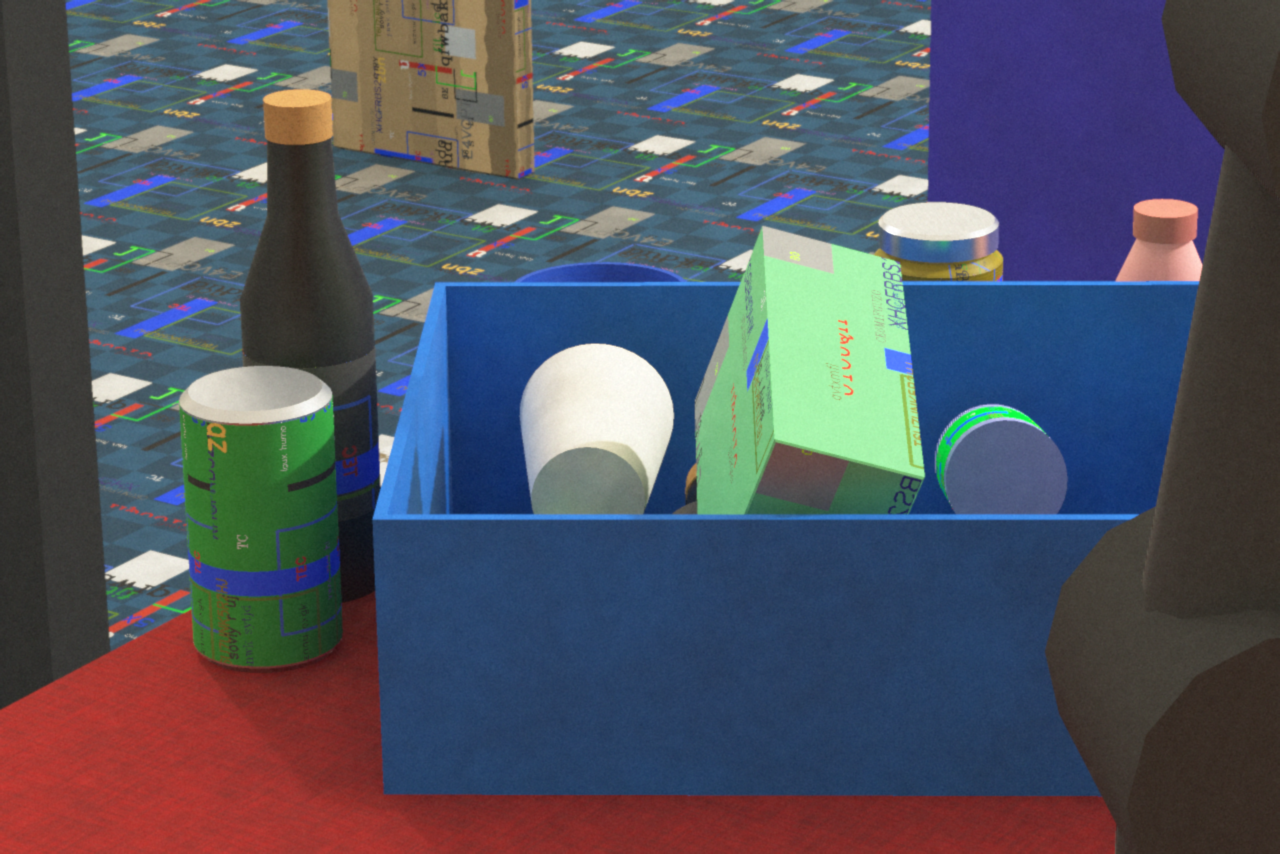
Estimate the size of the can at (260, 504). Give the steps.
Physical size ≈ 13.4 cm
Edges: (254, 366), (268, 672)
Apparent size = sqrt((268 - 254)^2 + (672 - 366)^2) = 306 px
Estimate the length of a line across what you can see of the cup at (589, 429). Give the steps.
Physical size ≈ 7.0 cm
Edges: (521, 429), (671, 429)
Apparent size = 671 - 521 = 150 px
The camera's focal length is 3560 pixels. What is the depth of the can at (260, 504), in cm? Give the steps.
Distance from the camera = focal length * physical size / apparent size = 3560 * 13.4 / 306 = 155.9 cm
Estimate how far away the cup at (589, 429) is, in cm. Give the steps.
Distance from the camera = focal length * physical size / apparent size = 3560 * 7.0 / 150 = 166.1 cm
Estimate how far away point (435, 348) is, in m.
1.62
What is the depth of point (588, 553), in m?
1.40
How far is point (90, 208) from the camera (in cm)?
437.8
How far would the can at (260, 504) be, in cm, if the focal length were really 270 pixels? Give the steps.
Distance from the camera = focal length * physical size / apparent size = 270 * 13.4 / 306 = 11.8 cm
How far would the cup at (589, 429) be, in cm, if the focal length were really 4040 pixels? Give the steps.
Distance from the camera = focal length * physical size / apparent size = 4040 * 7.0 / 150 = 188.5 cm
